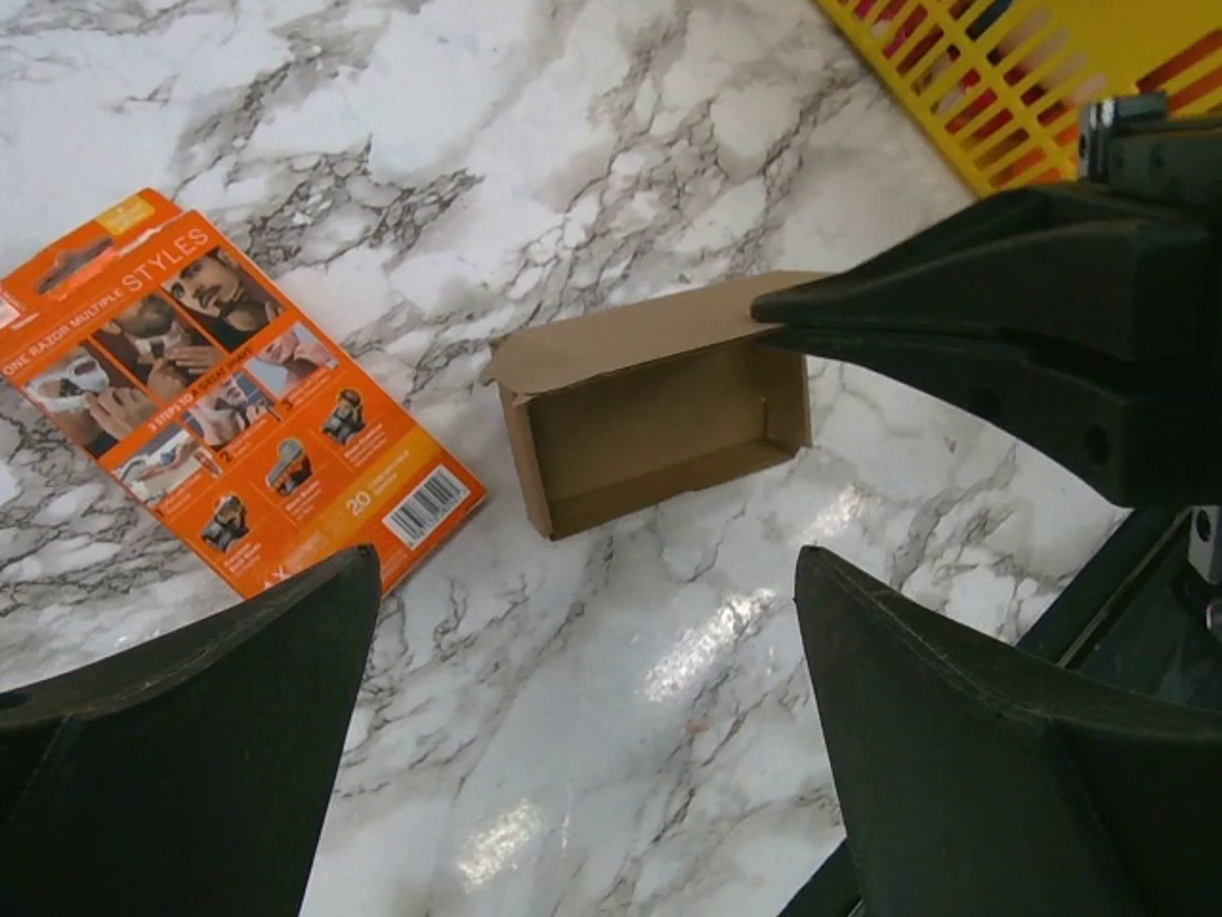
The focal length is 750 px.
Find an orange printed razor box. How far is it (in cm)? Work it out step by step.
Position in the image: (146, 335)
Edge pixels: (52, 246), (399, 580)
Span in pixels = sqrt((399 - 52)**2 + (580 - 246)**2) = 482 px
Actual span ~ 20.2 cm
Depth = focal length * actual span / span in pixels = 750 * 20.2 / 482 = 31.4 cm
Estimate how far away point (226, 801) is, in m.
0.092
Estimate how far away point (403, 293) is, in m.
0.361
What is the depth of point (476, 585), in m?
0.342
